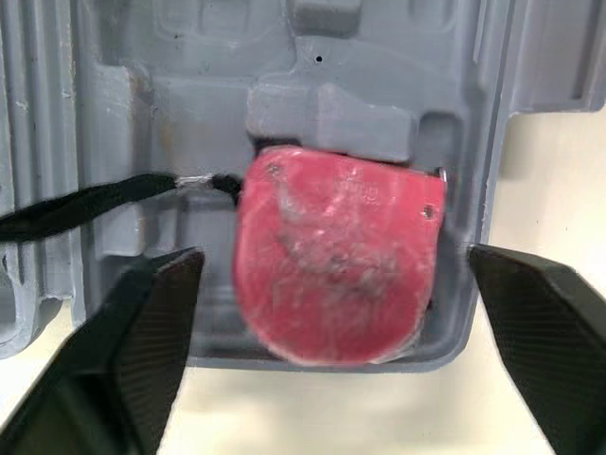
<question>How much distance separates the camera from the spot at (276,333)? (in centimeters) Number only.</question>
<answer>9.3</answer>
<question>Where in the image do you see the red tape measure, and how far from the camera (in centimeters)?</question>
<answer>(336,250), 9.6cm</answer>
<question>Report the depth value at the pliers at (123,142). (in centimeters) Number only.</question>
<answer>not in view</answer>
